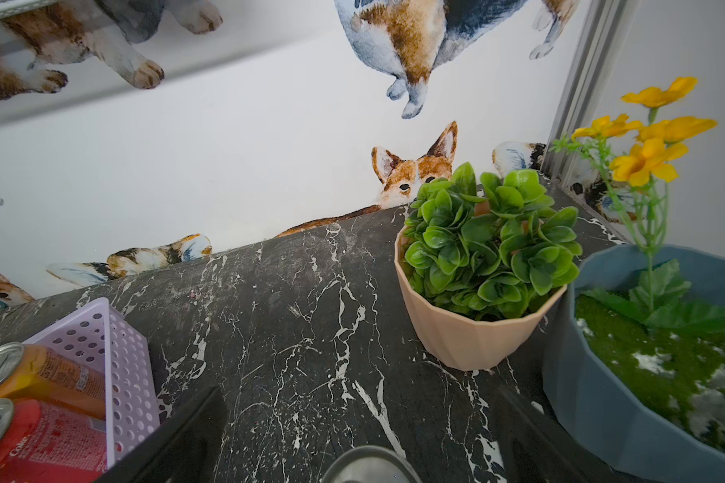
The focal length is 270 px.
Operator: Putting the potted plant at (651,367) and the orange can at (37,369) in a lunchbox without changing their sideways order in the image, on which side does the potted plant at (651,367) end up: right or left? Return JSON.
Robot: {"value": "right"}
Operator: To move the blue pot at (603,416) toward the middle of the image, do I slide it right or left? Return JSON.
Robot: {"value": "left"}
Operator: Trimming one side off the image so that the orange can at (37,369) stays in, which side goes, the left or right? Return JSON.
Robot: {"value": "right"}
